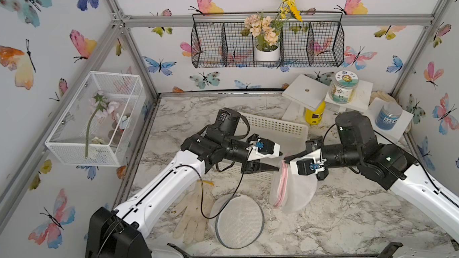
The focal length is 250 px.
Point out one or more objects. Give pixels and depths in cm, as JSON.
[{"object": "white mesh laundry bag", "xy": [240, 221], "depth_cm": 80.8}, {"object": "pink artificial rose", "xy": [100, 107], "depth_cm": 76.0}, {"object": "white pot with flowers", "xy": [264, 30], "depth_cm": 82.5}, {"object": "blue granule jar", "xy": [388, 116], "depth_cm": 85.3}, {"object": "green lidded glass jar", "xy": [342, 90], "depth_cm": 84.5}]
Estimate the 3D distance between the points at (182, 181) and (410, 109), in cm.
107.2
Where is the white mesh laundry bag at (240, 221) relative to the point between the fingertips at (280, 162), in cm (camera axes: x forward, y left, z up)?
10.4, 12.3, -20.8
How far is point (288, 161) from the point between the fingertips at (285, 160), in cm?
1.7
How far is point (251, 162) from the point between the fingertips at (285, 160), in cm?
9.1
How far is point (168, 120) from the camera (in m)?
1.148
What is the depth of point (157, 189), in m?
0.467
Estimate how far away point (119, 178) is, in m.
0.991
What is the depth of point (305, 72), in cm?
121.2
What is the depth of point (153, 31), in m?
1.011
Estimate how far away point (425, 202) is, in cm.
45.8
